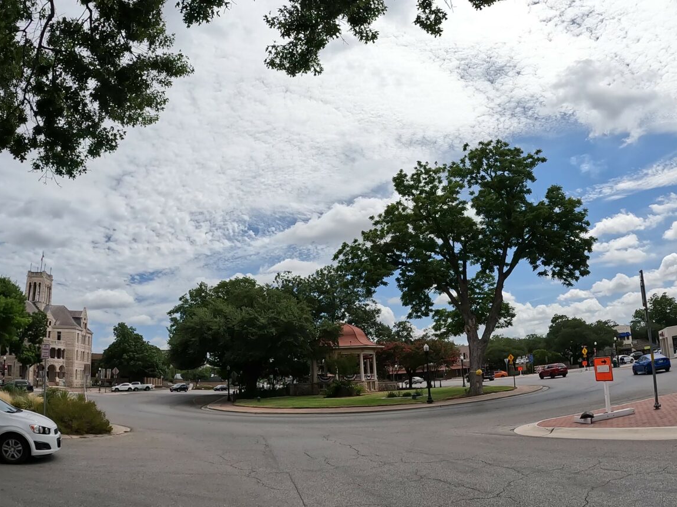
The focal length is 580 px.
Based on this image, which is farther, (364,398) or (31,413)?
(364,398)

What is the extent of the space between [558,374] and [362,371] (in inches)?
625

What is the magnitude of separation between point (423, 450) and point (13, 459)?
7.64 meters

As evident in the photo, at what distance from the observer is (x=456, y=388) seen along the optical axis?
40912 millimetres

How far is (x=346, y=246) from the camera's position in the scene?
36.9m

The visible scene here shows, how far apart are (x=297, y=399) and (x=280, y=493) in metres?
31.1

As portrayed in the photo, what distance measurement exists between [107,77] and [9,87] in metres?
1.77

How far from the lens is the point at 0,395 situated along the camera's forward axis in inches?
854

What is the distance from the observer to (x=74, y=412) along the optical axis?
16678mm

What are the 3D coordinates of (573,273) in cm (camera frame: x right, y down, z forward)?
(1364, 118, 3422)

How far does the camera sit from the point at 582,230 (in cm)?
3316

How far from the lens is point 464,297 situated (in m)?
35.1

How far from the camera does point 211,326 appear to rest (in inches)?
1707

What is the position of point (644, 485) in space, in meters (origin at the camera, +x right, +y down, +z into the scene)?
(3.87, 2.94, 7.45)

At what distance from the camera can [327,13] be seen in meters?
8.44

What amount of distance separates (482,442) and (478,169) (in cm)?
2365

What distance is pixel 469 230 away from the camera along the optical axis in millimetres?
33896

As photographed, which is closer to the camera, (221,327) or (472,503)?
(472,503)

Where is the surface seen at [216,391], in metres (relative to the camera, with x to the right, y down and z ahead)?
(-14.46, 16.35, 68.88)

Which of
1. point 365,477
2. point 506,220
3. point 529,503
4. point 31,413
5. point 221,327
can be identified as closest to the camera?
point 529,503

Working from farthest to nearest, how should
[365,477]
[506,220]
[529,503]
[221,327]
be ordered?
[221,327] > [506,220] > [365,477] > [529,503]

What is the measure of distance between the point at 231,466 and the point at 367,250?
84.3ft

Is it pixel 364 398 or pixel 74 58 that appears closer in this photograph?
pixel 74 58
